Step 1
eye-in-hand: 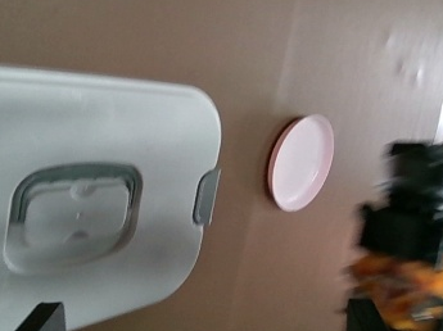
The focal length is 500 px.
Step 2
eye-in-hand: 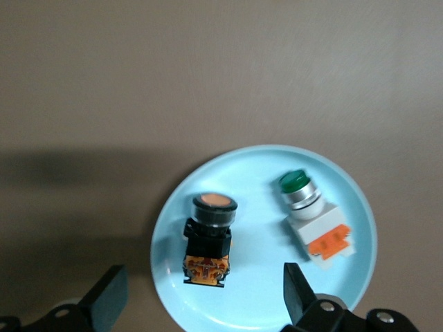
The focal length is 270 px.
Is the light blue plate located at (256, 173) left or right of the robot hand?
right
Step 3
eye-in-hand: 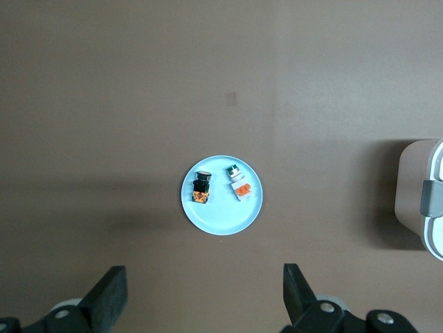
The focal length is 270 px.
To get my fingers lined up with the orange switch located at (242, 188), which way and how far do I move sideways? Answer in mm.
right: 50 millimeters
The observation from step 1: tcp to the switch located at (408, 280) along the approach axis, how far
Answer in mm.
87 millimeters
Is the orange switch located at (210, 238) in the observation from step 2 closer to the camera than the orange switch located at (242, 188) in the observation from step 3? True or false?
true
